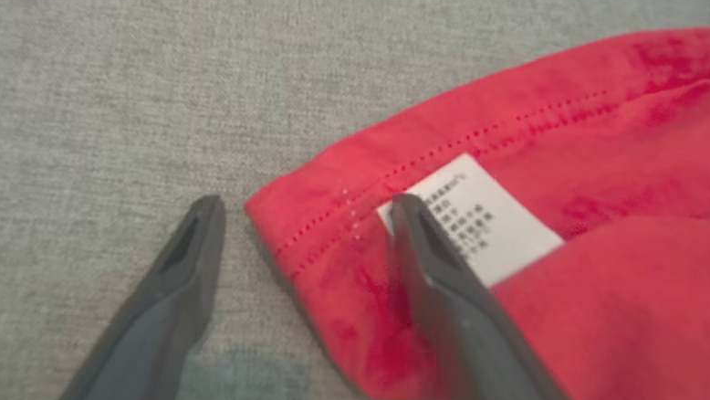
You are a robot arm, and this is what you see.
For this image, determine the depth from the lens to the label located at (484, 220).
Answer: 0.105 m.
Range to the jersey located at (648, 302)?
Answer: 0.093 m.
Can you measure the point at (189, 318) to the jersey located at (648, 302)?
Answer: 0.089 m.
